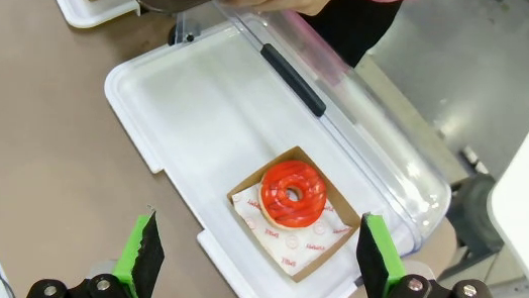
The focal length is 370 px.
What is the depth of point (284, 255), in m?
0.456
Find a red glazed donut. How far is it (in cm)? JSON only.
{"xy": [293, 175], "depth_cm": 48.0}
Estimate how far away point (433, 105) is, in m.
1.943
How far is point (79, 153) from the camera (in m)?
0.480
